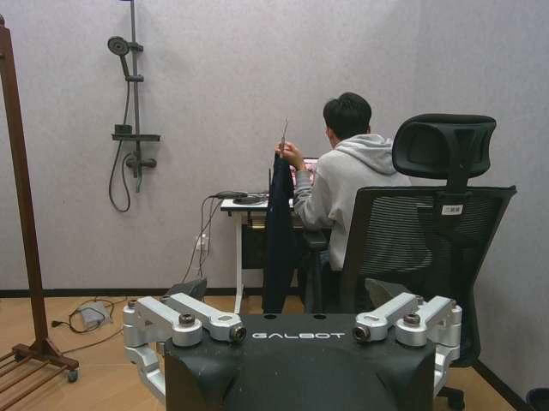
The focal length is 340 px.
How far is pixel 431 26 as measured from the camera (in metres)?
2.071

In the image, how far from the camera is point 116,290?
2418 millimetres

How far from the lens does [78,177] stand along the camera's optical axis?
2266mm

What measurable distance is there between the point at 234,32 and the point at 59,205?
1659mm

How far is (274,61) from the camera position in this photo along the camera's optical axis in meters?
2.212

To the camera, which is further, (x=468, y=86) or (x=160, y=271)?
(x=160, y=271)

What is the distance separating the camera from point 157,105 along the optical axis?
2.217 m

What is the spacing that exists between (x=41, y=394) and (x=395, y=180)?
5.906 feet

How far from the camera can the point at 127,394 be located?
1510 millimetres

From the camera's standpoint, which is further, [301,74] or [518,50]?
[301,74]

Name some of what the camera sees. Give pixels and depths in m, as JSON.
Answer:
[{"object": "clothes rack", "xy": [21, 215], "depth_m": 1.457}, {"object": "shower stand", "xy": [137, 110], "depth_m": 2.160}, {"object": "desk", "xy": [244, 204], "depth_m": 1.899}, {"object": "dark garment", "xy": [280, 236], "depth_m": 1.410}]

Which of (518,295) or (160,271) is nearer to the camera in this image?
(518,295)

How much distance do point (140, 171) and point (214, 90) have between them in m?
0.733

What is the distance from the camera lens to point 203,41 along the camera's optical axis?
2.164 metres

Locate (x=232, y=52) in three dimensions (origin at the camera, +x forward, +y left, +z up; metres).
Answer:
(2.186, 0.253, 1.020)

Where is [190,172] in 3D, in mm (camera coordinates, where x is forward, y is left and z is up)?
(2308, 548, 246)

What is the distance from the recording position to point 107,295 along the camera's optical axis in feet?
7.918

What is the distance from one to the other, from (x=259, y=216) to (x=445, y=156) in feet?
3.917
